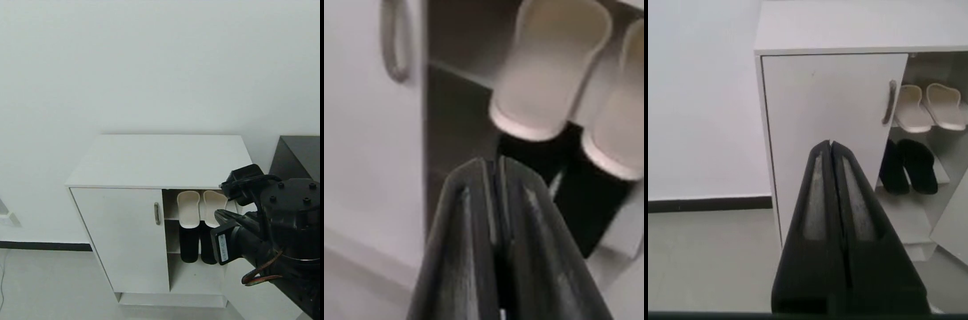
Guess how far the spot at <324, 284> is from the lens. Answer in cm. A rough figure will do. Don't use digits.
One hundred nine centimetres
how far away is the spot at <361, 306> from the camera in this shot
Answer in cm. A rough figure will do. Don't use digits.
One hundred eight centimetres
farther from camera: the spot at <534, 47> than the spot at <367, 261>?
Nope
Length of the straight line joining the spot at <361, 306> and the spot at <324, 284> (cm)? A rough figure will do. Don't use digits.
Nine centimetres
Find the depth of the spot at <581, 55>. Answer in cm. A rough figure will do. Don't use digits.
Fifty-eight centimetres
